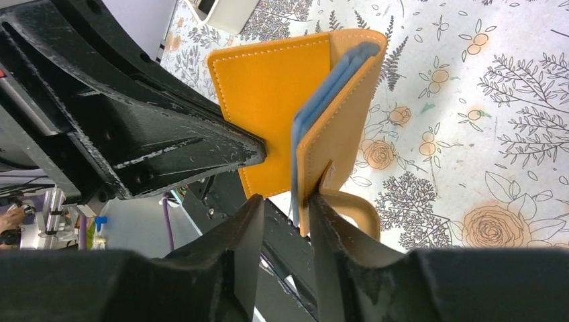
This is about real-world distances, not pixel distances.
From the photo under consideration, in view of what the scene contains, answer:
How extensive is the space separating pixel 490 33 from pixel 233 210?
1.098 feet

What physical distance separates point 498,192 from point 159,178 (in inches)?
9.13

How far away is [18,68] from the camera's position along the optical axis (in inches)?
4.66

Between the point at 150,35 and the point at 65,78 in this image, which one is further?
the point at 150,35

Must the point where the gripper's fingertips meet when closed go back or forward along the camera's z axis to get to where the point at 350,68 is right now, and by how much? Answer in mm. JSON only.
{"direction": "back", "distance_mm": 26}

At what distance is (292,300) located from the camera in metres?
0.322

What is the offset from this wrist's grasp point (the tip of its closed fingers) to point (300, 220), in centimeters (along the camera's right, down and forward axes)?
(0.8, 1.1, 0.3)

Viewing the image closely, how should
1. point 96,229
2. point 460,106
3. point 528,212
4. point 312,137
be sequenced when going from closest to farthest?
point 312,137 → point 528,212 → point 460,106 → point 96,229

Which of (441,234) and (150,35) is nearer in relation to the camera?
(441,234)

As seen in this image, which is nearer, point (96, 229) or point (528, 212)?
point (528, 212)

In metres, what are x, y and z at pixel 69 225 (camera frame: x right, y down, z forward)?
(-0.857, 0.239, 1.129)

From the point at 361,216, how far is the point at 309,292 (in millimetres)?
196

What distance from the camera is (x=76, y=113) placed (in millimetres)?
134

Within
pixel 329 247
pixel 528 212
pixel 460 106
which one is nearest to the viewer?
pixel 329 247

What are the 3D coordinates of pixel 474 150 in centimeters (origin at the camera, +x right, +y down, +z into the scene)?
(14.3, -1.1, 22.0)

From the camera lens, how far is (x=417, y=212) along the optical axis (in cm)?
24.5

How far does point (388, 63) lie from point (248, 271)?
0.800ft

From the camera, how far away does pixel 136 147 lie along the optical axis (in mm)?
158

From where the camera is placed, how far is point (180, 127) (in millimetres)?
152

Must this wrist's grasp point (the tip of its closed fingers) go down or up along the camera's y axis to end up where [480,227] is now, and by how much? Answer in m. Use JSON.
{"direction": "down", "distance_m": 0.029}

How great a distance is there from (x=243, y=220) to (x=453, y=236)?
19.4cm

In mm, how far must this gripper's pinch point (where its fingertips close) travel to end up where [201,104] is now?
69

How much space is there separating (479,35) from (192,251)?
258 mm

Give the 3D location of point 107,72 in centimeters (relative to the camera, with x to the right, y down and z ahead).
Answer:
(-8.3, -4.3, 13.3)

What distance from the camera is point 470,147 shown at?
0.222m

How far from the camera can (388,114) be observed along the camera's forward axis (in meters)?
0.266

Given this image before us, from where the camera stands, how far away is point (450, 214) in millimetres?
228
